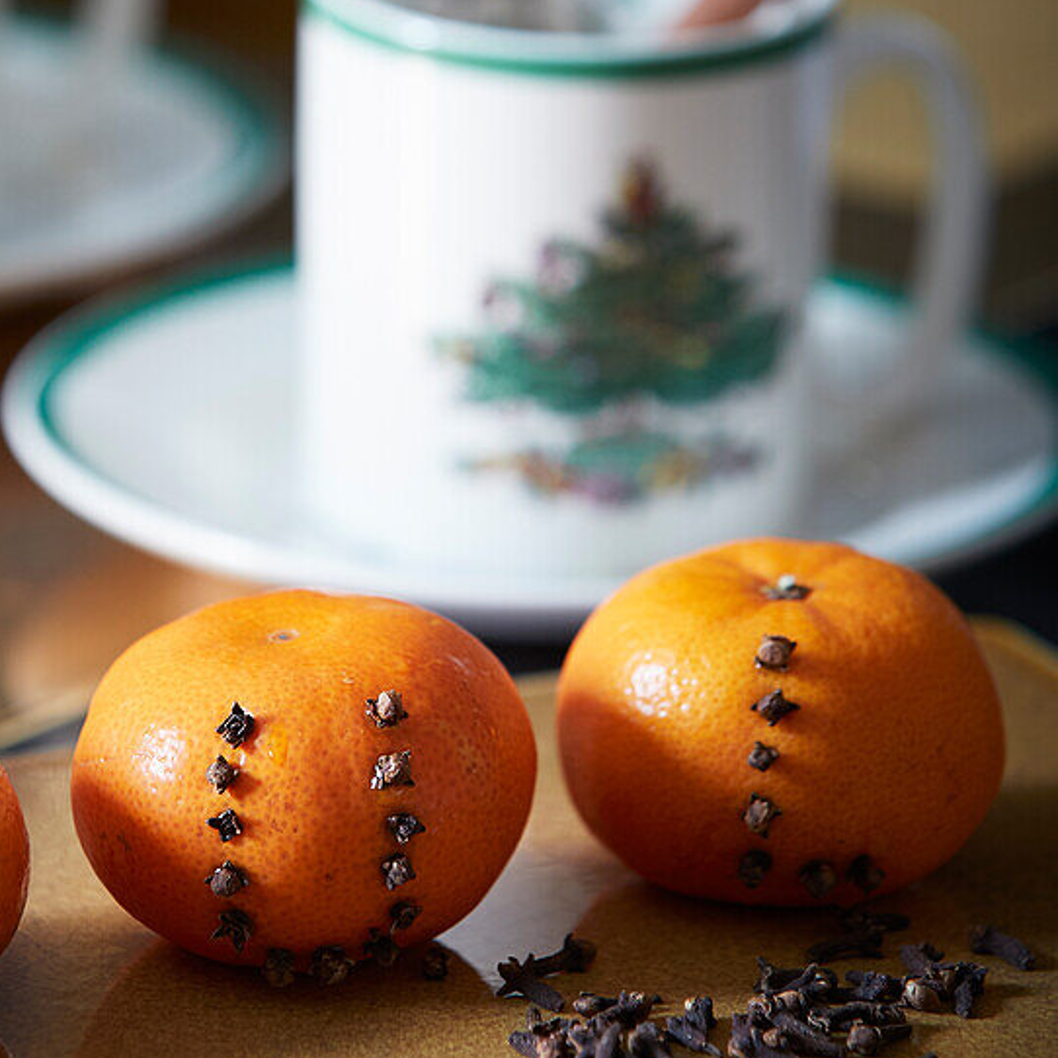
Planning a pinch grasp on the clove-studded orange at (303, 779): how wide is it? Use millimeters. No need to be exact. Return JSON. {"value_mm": 57}
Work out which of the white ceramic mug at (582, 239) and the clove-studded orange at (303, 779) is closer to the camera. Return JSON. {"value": "clove-studded orange"}
